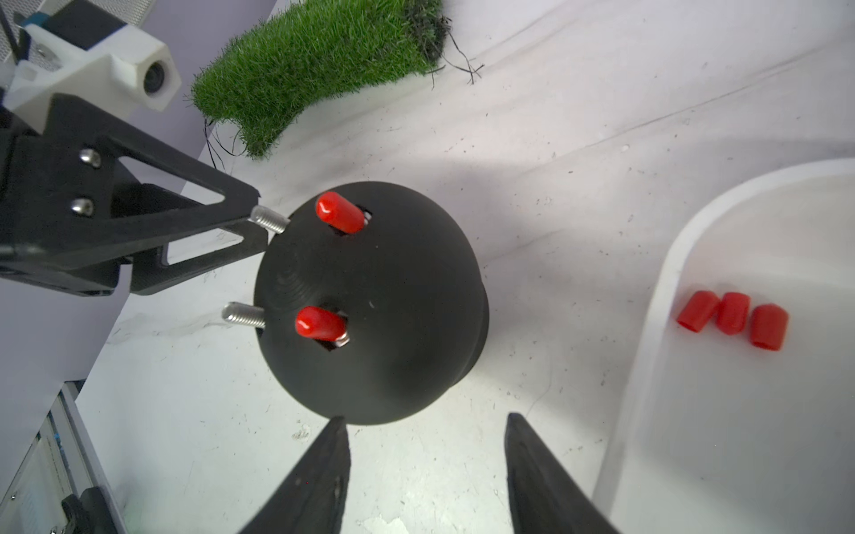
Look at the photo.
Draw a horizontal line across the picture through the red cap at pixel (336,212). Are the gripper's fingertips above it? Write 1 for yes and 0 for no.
0

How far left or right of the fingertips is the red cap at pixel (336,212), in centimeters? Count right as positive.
-3.2

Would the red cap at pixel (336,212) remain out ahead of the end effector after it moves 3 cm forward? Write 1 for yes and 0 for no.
1

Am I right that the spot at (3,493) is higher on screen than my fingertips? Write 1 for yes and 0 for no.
0

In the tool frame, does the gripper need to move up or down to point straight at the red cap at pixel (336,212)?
up

